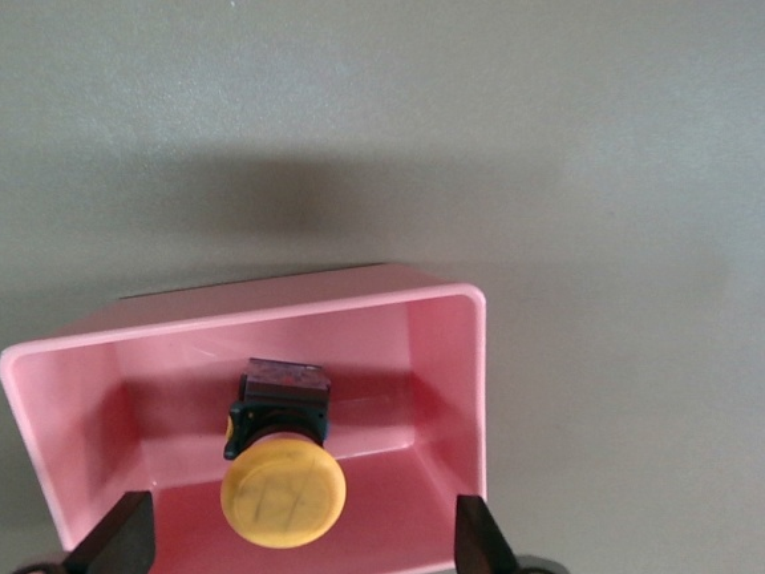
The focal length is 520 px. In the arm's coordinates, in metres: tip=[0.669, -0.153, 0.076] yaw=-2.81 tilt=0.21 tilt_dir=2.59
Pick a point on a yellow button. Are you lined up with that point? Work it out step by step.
Yellow button: pixel (284, 484)
Where the gripper would land: (309, 508)
Error right in the picture: about -0.007 m
Error up in the picture: about 0.012 m
Picture right, in the arm's axes = (cos(yaw), sin(yaw)) = (cos(-2.81), sin(-2.81)) = (-0.946, -0.326)
Picture up, in the arm's axes = (-sin(yaw), cos(yaw)) = (0.326, -0.946)
Move = error right * picture right + error up * picture up = -0.007 * (-0.946, -0.326) + 0.012 * (0.326, -0.946) = (0.011, -0.009) m
Goal = tip + move = (0.669, -0.153) + (0.011, -0.009) = (0.680, -0.162) m
Length of the move = sqrt(0.011^2 + (-0.009)^2) = 0.014 m
Lined up (within 0.02 m)? 0.014 < 0.02, so yes
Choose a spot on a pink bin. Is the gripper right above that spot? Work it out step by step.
Pink bin: pixel (120, 399)
Where the gripper would land: (309, 508)
Error right in the picture: about -0.074 m
Error up in the picture: about 0.013 m
Picture right, in the arm's axes = (cos(yaw), sin(yaw)) = (cos(-2.81), sin(-2.81)) = (-0.946, -0.326)
Picture up, in the arm's axes = (-sin(yaw), cos(yaw)) = (0.326, -0.946)
Move = error right * picture right + error up * picture up = -0.074 * (-0.946, -0.326) + 0.013 * (0.326, -0.946) = (0.074, 0.012) m
Goal = tip + move = (0.669, -0.153) + (0.074, 0.012) = (0.743, -0.141) m
Length of the move = sqrt(0.074^2 + 0.012^2) = 0.075 m
Lined up (within 0.02 m)? 0.075 >= 0.02, so no
